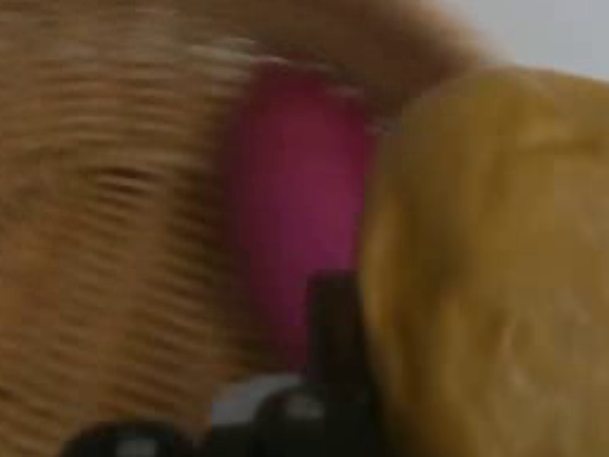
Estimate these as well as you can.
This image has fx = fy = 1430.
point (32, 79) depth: 0.404 m
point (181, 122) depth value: 0.406 m
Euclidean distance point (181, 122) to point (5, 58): 0.052 m
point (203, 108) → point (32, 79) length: 0.049 m
